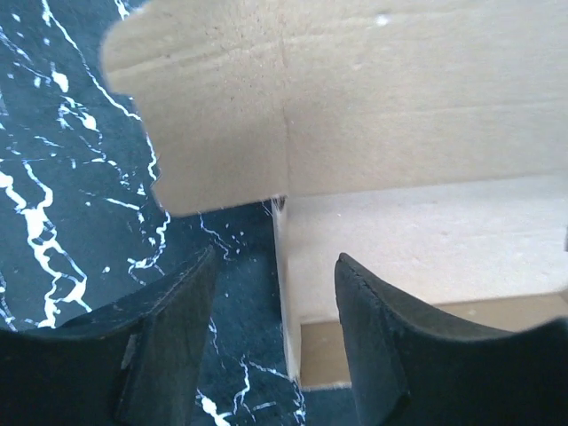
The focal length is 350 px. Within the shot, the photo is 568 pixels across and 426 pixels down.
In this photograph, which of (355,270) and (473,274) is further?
(473,274)

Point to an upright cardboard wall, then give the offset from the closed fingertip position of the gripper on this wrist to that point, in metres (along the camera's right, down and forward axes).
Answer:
(287,293), offset (0.007, 0.028, 0.061)

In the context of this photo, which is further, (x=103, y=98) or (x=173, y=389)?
(x=103, y=98)

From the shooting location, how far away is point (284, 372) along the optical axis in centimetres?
23.3

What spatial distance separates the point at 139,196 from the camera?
0.616 ft

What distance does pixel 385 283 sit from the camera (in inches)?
4.14

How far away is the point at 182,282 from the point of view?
4.07 inches

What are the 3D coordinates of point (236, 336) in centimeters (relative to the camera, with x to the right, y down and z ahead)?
(-2.6, 7.7, 22.1)

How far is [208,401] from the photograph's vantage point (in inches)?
9.25

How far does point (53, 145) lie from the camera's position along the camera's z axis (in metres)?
0.176

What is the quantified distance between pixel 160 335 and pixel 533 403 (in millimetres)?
71

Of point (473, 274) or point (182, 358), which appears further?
point (473, 274)

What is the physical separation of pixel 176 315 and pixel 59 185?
0.131m

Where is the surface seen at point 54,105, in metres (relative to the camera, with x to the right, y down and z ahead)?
(-0.110, -0.054, 0.170)

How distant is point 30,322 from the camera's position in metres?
0.205

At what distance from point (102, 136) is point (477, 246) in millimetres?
226

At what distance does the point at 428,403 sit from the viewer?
0.200 ft
